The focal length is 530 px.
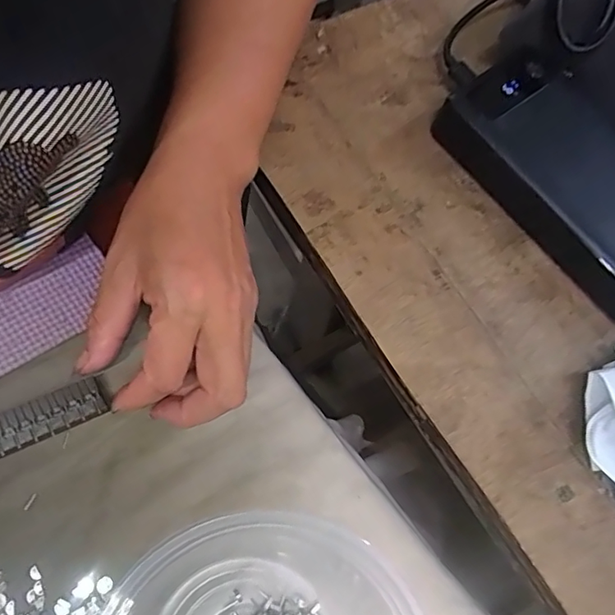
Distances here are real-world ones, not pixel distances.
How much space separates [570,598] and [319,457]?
13.0 cm

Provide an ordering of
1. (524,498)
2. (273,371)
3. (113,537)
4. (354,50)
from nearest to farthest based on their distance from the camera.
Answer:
(113,537) < (524,498) < (273,371) < (354,50)

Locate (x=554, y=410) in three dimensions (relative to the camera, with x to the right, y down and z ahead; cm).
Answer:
(12.2, 5.4, 27.2)

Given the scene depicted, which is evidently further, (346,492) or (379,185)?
(379,185)

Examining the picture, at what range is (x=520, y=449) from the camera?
262mm

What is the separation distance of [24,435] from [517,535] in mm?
238

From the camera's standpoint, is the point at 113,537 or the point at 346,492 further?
the point at 346,492

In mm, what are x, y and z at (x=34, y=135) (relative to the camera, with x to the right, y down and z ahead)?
(-103, -62, 204)

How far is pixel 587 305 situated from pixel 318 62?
0.677ft

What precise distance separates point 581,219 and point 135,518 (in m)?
0.271

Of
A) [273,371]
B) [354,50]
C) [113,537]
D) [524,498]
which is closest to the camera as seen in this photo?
[113,537]

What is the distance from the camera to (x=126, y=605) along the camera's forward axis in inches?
8.55

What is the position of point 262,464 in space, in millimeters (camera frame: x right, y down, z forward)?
(-23, 80, 257)

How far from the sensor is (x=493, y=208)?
0.320 metres

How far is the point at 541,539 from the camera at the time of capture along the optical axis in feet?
0.799

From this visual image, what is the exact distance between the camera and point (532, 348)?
0.284 meters

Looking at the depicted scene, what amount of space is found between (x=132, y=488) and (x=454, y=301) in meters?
0.190

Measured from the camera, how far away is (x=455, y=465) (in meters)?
0.258

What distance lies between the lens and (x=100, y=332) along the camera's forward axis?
0.806 feet

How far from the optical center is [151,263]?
22.7 centimetres

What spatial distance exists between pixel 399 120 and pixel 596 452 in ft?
0.685

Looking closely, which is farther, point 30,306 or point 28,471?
point 30,306

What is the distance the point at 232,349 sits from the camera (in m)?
0.234
